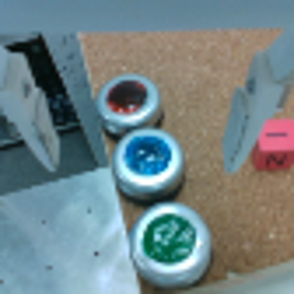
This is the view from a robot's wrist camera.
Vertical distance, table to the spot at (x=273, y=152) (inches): 1.3
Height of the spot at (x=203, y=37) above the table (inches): 0.0
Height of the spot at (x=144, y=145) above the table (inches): 1.7
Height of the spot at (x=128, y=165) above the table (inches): 1.6
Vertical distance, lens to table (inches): 12.9
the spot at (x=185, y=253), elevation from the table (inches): 1.4
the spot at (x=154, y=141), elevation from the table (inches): 1.7
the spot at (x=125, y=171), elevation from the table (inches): 1.6
